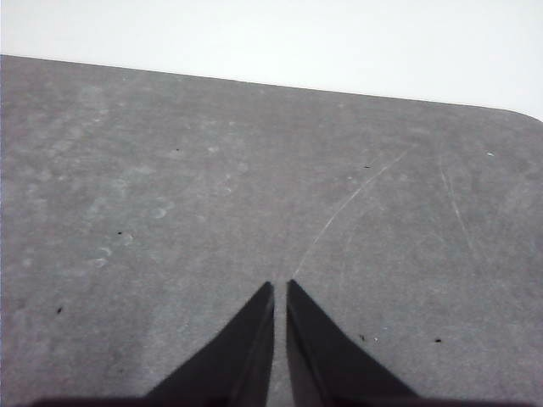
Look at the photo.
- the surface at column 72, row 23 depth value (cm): 63
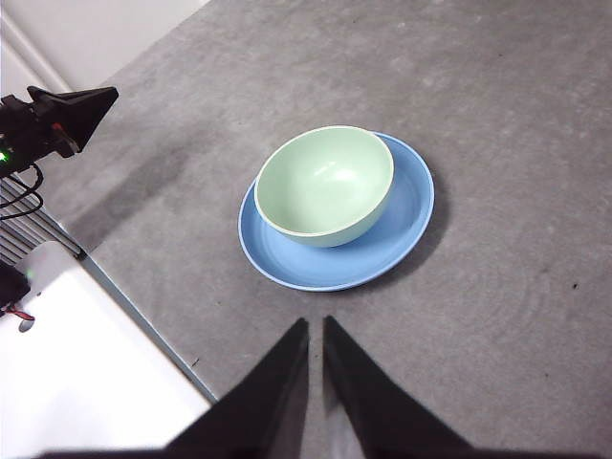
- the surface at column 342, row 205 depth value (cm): 44
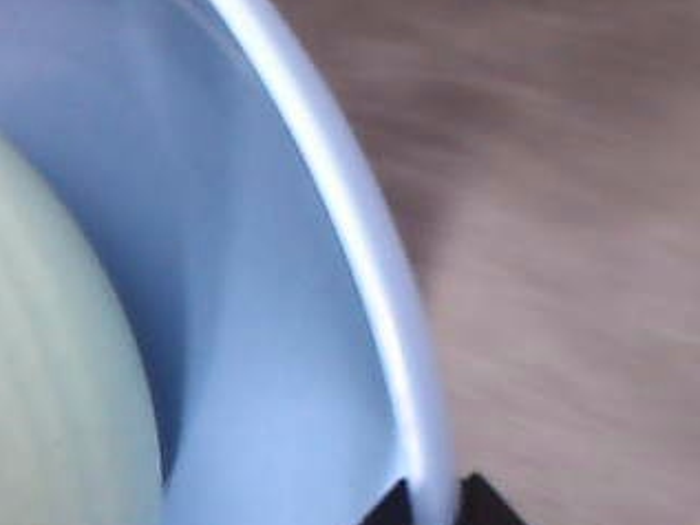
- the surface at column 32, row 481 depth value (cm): 11
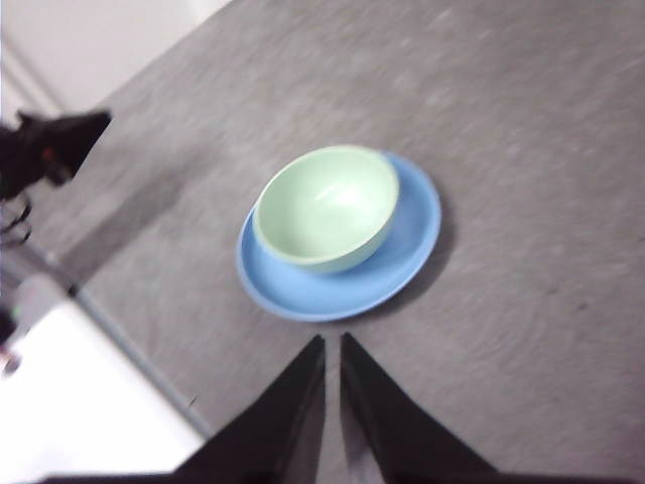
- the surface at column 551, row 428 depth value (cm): 31
